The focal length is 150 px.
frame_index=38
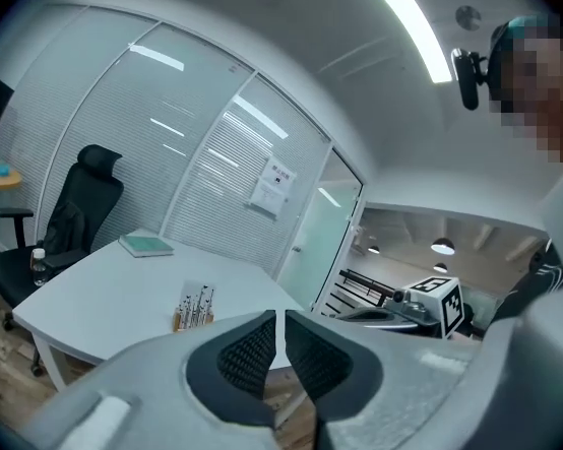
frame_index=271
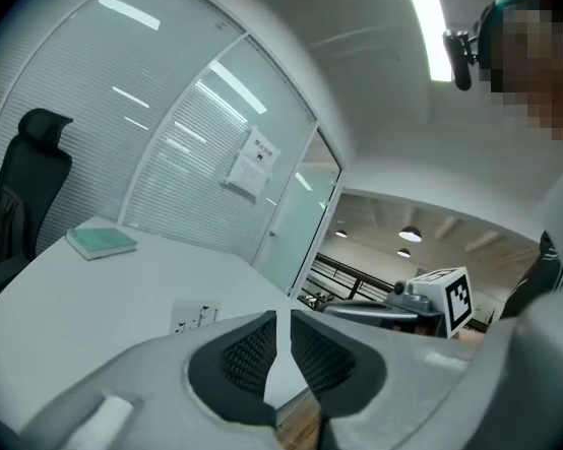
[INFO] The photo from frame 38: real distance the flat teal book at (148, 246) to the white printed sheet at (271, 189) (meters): 1.07
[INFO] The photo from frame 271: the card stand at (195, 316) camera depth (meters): 0.23
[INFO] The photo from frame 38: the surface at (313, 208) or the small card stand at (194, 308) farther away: surface at (313, 208)
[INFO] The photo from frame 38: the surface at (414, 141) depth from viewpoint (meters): 1.98
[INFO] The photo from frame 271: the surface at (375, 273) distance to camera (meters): 4.88
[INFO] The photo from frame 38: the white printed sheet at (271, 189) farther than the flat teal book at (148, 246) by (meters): 0.79
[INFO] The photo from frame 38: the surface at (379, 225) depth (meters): 4.72
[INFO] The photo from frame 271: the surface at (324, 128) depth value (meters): 1.71
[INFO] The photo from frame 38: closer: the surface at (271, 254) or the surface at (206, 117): surface at (206, 117)
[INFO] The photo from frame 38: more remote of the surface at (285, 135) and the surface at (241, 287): surface at (285, 135)
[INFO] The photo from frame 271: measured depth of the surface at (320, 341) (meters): 0.07
